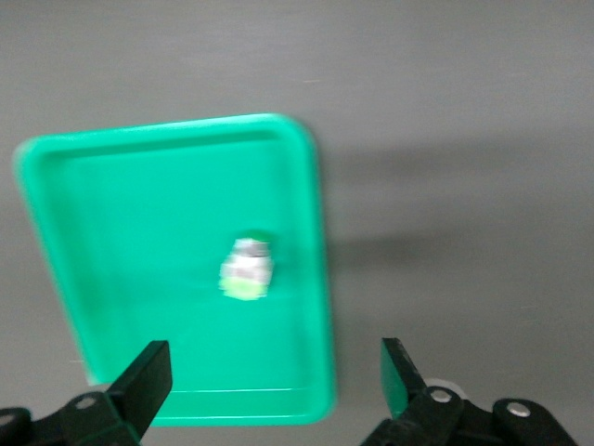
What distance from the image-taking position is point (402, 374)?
120 millimetres

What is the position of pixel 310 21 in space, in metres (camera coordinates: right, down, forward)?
(0.008, -0.164, 0.285)

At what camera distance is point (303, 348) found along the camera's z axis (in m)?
0.391

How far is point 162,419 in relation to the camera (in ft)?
1.335

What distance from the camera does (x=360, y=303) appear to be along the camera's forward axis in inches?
14.51

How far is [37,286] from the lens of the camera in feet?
1.277

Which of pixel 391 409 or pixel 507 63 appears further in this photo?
pixel 507 63

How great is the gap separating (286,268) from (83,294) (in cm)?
21.2

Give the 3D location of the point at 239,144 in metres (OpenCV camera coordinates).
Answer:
(-0.053, -0.073, 0.321)

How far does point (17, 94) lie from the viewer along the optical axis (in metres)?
0.321

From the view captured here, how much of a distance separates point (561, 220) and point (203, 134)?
1.076 feet

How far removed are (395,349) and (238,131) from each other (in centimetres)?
22.1

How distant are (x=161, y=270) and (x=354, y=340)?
21.6 centimetres

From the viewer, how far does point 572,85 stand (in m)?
0.287

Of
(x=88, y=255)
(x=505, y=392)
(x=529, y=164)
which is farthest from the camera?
(x=505, y=392)

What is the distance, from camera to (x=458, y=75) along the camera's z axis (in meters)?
0.291

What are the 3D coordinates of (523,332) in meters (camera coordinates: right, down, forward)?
(0.230, 0.108, 0.366)

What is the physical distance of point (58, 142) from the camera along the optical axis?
31.0 cm

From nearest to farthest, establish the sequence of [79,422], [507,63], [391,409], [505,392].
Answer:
[79,422], [391,409], [507,63], [505,392]

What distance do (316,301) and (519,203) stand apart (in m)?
0.204

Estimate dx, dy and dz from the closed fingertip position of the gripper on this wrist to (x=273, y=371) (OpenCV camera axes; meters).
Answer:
(-0.019, 0.100, 0.240)

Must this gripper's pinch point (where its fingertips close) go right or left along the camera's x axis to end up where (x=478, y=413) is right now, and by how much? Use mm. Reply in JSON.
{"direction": "right", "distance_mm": 63}

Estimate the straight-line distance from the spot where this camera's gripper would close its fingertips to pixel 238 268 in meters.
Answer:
0.177

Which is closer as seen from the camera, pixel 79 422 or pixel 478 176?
pixel 79 422

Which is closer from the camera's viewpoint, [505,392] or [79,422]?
[79,422]

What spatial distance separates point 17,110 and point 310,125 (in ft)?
0.879

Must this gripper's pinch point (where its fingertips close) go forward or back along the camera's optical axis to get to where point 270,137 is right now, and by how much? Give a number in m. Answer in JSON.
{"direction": "forward", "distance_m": 0.143}
